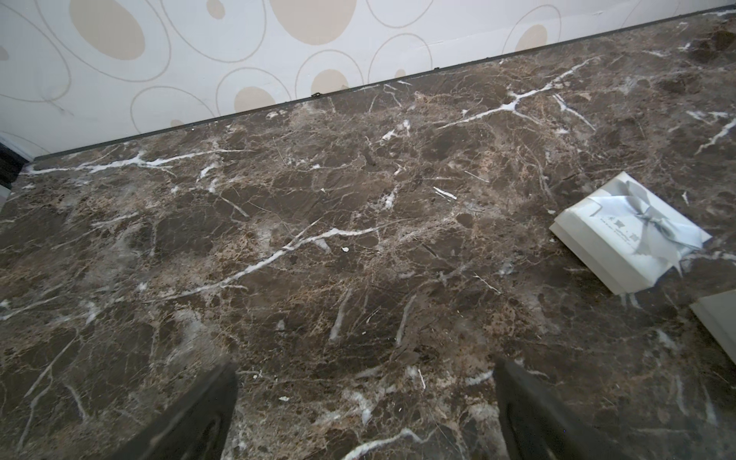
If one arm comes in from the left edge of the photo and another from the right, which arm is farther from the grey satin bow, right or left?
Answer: Left.
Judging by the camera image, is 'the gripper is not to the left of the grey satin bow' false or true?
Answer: False.
